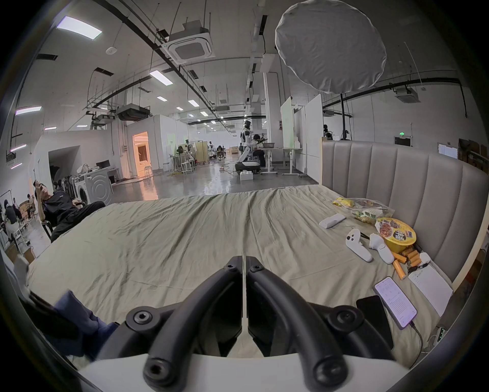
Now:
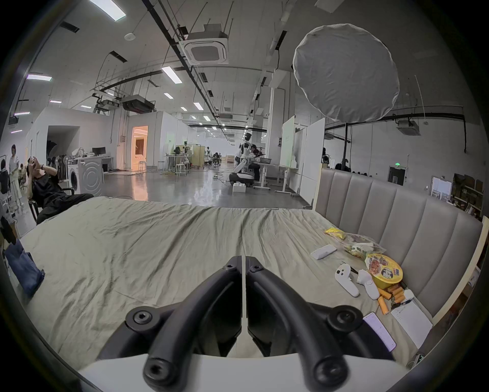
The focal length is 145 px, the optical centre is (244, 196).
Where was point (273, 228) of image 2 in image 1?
[281, 204]
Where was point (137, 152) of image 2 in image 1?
[141, 159]
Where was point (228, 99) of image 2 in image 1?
[222, 91]
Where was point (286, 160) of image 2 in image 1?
[289, 142]
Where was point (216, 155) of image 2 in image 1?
[220, 148]
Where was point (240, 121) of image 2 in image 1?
[237, 111]
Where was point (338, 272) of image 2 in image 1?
[348, 237]
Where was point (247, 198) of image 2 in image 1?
[255, 185]
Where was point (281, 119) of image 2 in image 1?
[278, 102]
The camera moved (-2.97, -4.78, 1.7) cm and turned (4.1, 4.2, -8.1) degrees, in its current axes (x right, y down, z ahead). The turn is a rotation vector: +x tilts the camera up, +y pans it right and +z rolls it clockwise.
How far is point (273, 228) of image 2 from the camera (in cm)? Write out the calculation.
Same point in image 1: (281, 204)
Lens distortion: small
With the camera's turn undone = (281, 204) rotated by (-4.1, -4.2, 8.1) degrees = (268, 219)
Parallax in y = 219 - 228 = -9 px, too small to triangulate
Depth by eye ≈ 76.4 cm
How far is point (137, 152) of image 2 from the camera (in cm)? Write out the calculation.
Same point in image 1: (141, 159)
Lens distortion: too large to triangulate
Depth by eye ≈ 564.7 cm
